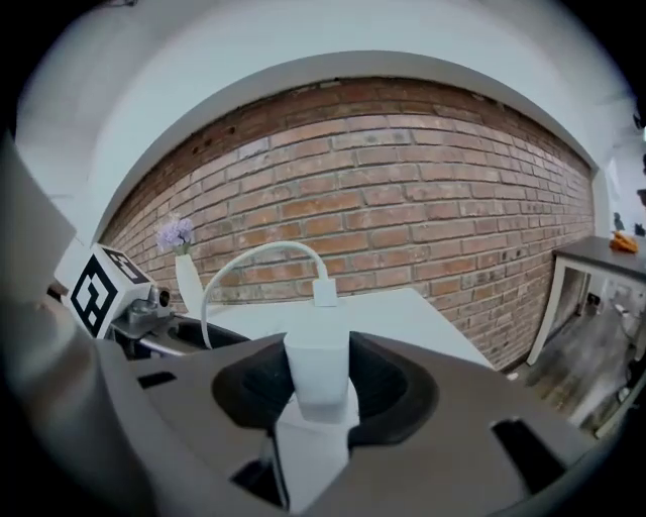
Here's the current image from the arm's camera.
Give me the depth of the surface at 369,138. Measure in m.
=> 0.373 metres
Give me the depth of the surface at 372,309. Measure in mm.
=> 353 millimetres
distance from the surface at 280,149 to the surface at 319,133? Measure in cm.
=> 13.1 centimetres
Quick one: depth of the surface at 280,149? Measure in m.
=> 0.408 metres
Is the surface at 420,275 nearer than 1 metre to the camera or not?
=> yep
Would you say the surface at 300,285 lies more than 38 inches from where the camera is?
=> nope
